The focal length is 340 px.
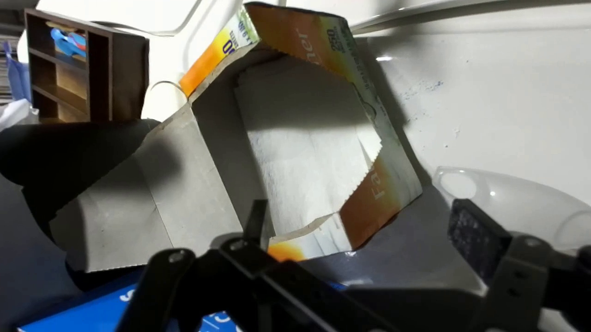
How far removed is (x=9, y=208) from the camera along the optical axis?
0.30 meters

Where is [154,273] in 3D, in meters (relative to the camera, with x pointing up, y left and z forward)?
(-0.031, 0.042, 0.100)

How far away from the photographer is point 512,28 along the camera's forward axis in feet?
0.85

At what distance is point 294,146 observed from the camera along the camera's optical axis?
32.9 centimetres

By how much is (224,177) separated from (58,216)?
0.18m

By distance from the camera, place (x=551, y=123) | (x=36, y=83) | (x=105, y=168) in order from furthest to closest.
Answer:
(x=36, y=83), (x=105, y=168), (x=551, y=123)

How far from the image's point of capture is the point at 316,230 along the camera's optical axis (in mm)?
233

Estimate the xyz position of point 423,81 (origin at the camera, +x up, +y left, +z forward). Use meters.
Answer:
(0.077, -0.112, 0.302)

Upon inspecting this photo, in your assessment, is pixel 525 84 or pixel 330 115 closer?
pixel 525 84

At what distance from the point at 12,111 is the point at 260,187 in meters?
0.27

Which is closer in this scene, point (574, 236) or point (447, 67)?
point (574, 236)

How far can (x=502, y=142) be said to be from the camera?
0.28 metres

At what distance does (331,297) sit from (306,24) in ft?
0.78

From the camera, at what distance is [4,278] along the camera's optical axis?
302 millimetres

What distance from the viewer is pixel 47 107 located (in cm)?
67.6

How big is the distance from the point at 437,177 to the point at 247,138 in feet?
0.61

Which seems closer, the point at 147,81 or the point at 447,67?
the point at 447,67

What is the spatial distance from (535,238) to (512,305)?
50 millimetres

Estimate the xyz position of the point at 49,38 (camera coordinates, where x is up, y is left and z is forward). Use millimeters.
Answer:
(248, 475, 649)

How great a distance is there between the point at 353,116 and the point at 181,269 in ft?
0.82

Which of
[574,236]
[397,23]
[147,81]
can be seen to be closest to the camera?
[574,236]

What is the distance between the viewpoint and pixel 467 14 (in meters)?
0.28

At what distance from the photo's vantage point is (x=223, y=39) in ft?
0.80
